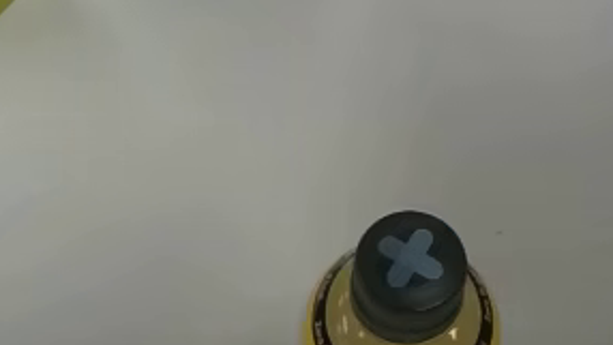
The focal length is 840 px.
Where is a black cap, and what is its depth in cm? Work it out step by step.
Location: (399, 277)
Opposite edges: (409, 211), (409, 341)
Span in the image = 341 - 211 = 130 px
Real span: about 3.5 cm
Depth = focal length * real span / span in the image = 840 * 3.5 / 130 = 22.6 cm
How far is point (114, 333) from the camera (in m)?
0.415
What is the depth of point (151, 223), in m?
0.445
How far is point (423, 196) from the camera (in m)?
0.460
